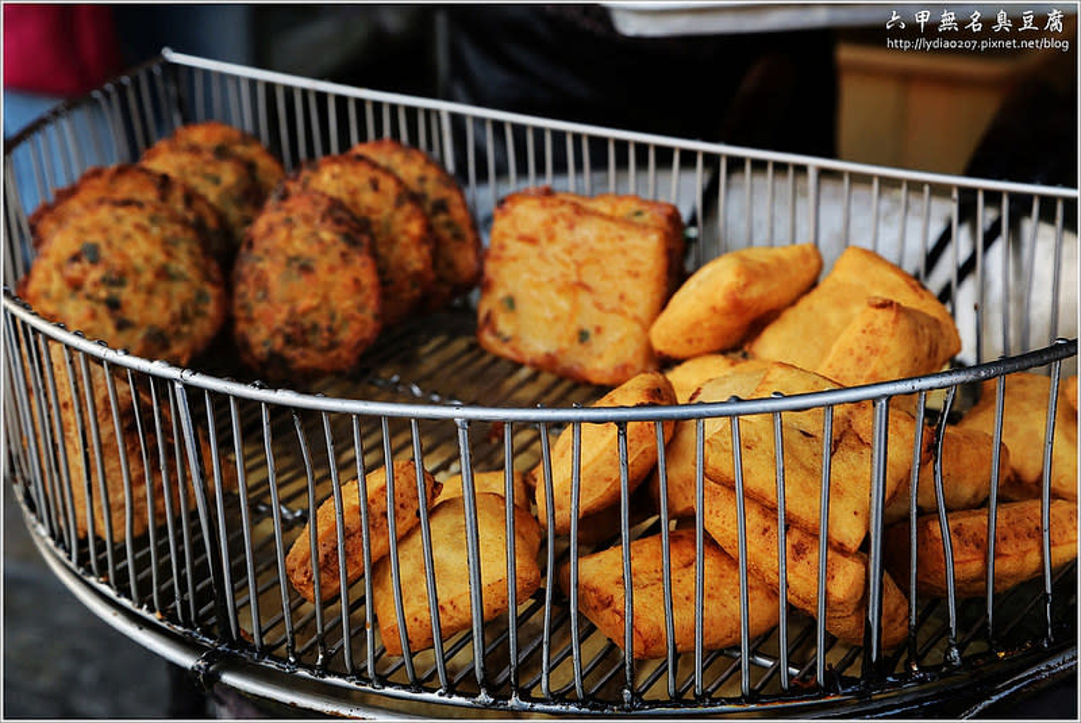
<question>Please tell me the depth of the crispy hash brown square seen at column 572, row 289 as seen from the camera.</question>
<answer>~65.4 cm.</answer>
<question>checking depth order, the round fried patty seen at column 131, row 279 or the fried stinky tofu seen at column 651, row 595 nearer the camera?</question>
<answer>The fried stinky tofu.</answer>
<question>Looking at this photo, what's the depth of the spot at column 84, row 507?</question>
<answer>~56.9 cm.</answer>
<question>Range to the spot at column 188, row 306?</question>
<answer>~63.1 cm.</answer>
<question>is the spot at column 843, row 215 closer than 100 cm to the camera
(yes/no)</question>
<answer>Yes.</answer>
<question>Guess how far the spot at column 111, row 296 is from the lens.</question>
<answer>~61.5 cm.</answer>
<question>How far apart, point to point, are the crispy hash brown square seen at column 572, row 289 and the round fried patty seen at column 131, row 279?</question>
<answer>~17.0 cm.</answer>
